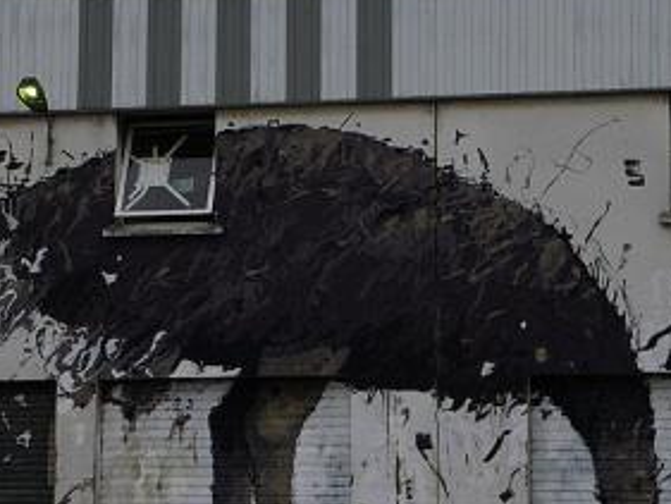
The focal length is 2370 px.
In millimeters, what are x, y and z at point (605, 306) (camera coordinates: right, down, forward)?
(2599, 528, 22906)

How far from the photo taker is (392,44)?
2366 centimetres

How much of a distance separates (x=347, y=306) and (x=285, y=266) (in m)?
0.76

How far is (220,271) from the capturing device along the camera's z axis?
2383 centimetres

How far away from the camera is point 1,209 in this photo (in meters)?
24.4

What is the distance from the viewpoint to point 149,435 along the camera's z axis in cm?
2384

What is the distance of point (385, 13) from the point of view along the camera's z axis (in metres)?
23.7

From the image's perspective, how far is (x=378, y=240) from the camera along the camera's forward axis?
23.6 metres

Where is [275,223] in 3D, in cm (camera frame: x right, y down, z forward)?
(-60, -29, 2377)

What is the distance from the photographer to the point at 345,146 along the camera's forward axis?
935 inches

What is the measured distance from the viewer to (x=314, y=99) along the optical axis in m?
23.8

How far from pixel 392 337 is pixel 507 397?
127cm

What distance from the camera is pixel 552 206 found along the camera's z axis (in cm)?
2317

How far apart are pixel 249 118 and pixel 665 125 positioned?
4190mm

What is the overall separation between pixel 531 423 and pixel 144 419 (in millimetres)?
3902

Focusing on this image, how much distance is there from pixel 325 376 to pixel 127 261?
2.38 metres

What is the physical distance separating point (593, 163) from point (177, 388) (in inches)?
186

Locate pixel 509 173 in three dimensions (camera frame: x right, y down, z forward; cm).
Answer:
(171, -77, 2331)
